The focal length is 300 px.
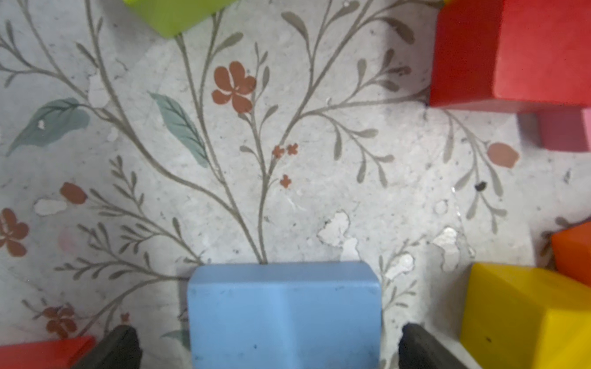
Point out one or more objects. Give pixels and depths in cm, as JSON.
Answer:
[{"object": "matte light blue brick", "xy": [285, 317], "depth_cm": 9.7}]

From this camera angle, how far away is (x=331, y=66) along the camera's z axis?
9.3cm

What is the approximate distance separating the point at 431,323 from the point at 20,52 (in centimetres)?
16.1

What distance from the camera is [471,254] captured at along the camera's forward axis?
10.5cm

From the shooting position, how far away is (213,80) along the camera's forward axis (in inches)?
3.61

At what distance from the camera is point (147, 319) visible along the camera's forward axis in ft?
0.343

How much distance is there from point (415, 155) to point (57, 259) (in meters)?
0.126

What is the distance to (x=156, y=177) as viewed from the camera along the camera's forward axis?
0.315 ft

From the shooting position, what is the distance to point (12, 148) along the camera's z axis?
0.092 meters

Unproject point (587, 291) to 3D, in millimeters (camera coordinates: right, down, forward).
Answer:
(86, 29, 95)

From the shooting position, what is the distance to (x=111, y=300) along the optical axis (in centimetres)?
10.3

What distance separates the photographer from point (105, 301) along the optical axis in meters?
0.103

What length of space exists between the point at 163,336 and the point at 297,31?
108mm

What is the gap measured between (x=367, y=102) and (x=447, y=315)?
7.5 centimetres

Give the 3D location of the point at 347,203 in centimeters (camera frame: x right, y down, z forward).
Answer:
(1.6, 0.6, 10.0)
